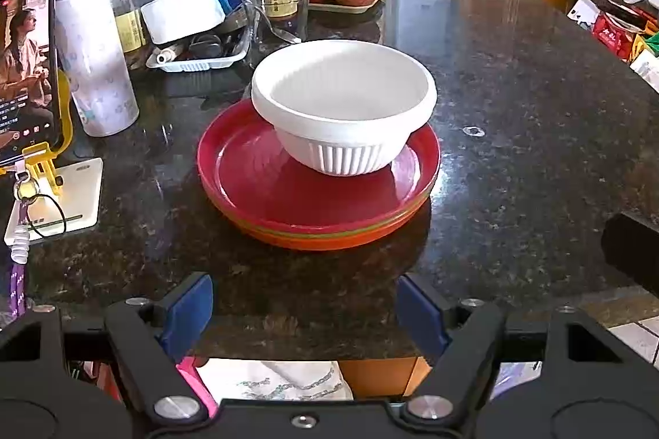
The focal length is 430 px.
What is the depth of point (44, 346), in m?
0.07
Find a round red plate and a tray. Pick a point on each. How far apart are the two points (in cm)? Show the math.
Round red plate: pixel (277, 199), depth ≈ 31.2 cm
Tray: pixel (351, 9), depth ≈ 64.0 cm
Gap across the image ≈ 29.9 cm
Depth gap = 64.0 - 31.2 = 32.8 cm
Straight-line distance = √(gap across the image² + depth gap²) = √(29.9² + 32.8²) = 44.4 cm
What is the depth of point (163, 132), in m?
0.41
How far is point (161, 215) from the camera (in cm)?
31.8
